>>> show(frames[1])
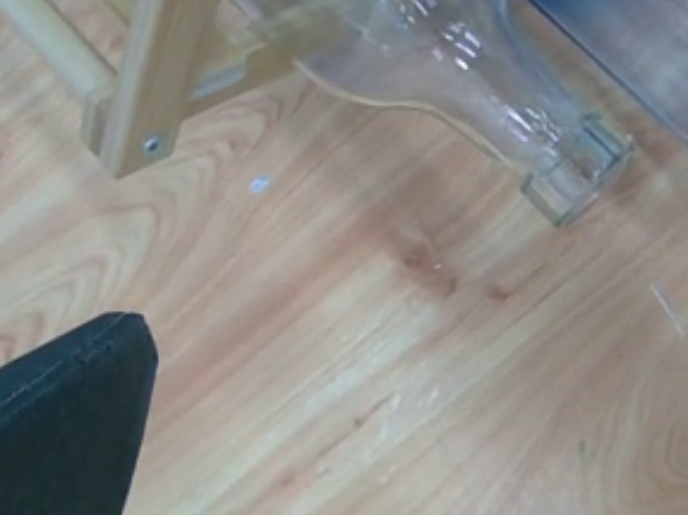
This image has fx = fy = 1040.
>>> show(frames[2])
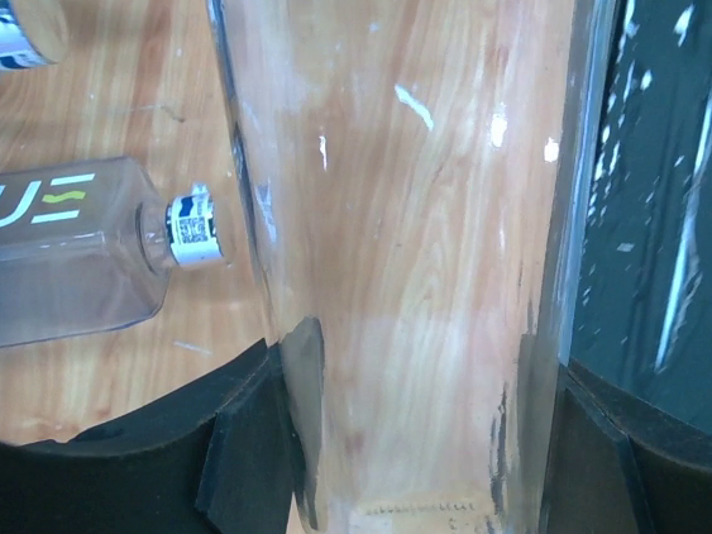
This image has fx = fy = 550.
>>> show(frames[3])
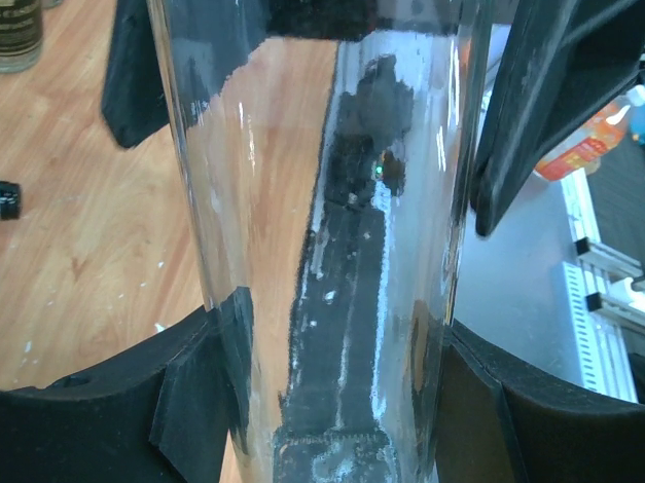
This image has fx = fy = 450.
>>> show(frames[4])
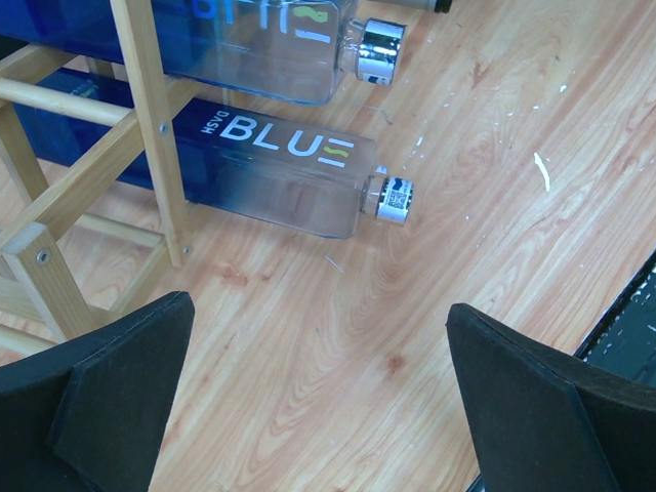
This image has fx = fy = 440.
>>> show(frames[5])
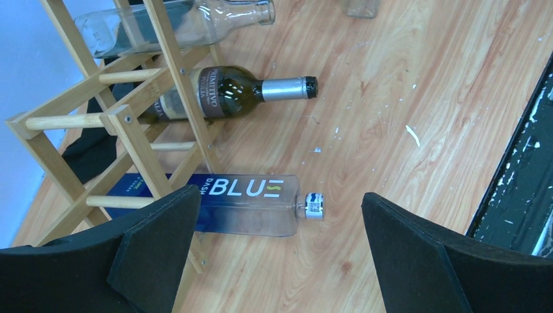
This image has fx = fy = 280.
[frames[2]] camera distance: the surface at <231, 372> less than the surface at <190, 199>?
yes
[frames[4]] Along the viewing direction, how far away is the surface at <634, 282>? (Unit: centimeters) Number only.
37
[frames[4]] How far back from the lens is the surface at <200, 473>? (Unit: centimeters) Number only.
42
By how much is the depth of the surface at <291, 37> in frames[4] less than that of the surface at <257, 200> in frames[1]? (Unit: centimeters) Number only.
20
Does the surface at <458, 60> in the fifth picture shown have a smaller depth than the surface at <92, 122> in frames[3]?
yes
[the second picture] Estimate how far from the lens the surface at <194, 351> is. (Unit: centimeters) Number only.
34
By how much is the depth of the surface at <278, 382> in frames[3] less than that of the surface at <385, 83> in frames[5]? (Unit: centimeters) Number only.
32
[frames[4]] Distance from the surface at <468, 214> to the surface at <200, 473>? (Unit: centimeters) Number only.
35
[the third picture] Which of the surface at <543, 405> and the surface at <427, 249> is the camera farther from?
surface at <427, 249>
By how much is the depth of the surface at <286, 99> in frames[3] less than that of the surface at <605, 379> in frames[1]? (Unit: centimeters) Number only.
32
